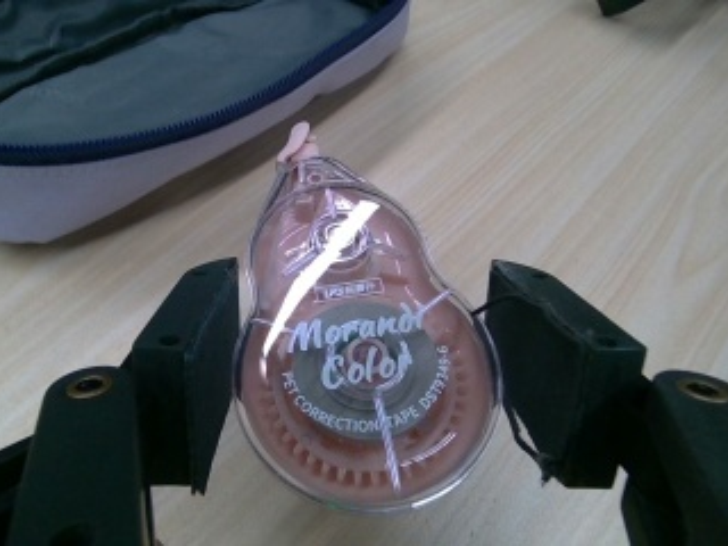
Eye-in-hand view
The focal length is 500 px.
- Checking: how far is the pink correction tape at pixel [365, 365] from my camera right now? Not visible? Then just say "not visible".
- 0.078 metres
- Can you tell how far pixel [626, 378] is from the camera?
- 0.076 metres
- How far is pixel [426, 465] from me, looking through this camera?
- 0.077 metres
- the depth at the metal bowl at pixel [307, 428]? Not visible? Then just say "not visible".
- not visible
